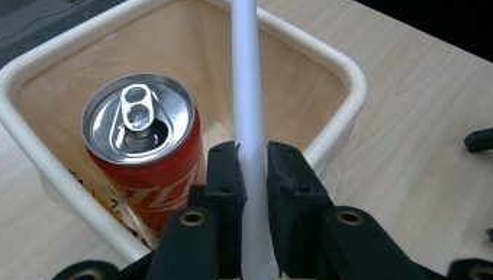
Question: From the camera, how far is the red drink can at <141, 137> (centimeters)?
Answer: 14.5 centimetres

Question: What's the distance to the cream plastic bin at <326, 54> from the camera position (centimeters)?
Answer: 18.7 centimetres

Question: So how far away from us is the point at <386, 167> in this picture (centimeters)?
Answer: 32.9 centimetres

Question: In this image, which is closer: the long white stick at <250, 105> or the point at <457, 251>?
Answer: the long white stick at <250, 105>

Question: Checking: how far is the point at <457, 106> from my camera right now (centimeters)?
Answer: 37.4 centimetres

Question: I'm wondering how far the long white stick at <250, 105> is from the red drink can at <141, 137>. Report lengths in centimeters.
Answer: 6.2 centimetres

